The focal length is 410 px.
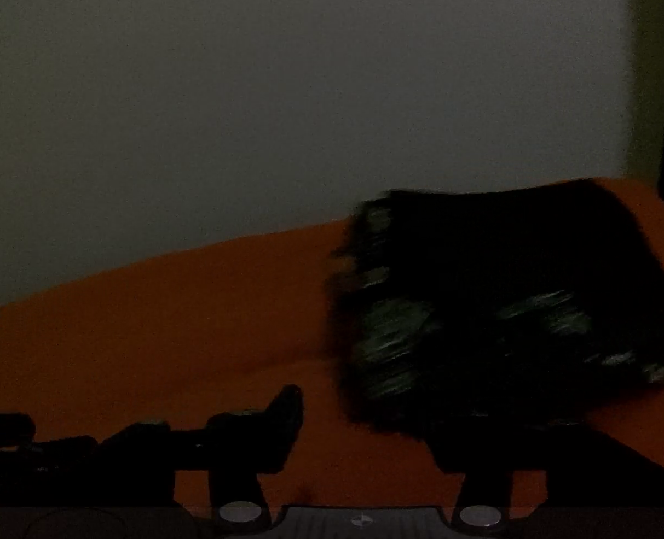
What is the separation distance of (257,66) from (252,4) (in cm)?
10.3

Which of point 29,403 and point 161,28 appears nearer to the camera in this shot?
point 29,403

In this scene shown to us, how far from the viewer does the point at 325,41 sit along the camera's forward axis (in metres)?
0.551

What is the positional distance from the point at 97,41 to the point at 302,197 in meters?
0.453

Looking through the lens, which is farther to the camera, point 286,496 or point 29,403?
point 29,403

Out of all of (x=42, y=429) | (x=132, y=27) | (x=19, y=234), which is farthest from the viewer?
(x=19, y=234)

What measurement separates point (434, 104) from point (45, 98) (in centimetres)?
66.5

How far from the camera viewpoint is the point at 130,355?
0.433 m

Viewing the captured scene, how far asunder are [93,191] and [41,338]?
10.78 inches

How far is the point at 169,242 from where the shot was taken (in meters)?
0.692

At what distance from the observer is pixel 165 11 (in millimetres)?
498

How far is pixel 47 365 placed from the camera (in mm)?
442

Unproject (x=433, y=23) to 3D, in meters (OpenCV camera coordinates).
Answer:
(0.152, -0.393, 0.545)

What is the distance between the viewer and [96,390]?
1.313ft

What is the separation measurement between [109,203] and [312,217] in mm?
366

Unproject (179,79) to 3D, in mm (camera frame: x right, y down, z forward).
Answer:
(-239, -298, 554)

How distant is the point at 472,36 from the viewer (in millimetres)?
557

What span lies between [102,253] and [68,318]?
210 millimetres

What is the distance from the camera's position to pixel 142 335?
45.4 cm

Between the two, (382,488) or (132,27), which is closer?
(382,488)

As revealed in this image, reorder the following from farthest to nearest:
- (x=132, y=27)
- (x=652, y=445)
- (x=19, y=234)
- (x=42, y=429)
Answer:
1. (x=19, y=234)
2. (x=132, y=27)
3. (x=42, y=429)
4. (x=652, y=445)

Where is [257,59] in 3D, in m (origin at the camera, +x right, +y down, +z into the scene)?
(-0.117, -0.320, 0.555)

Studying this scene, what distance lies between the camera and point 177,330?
1.477ft
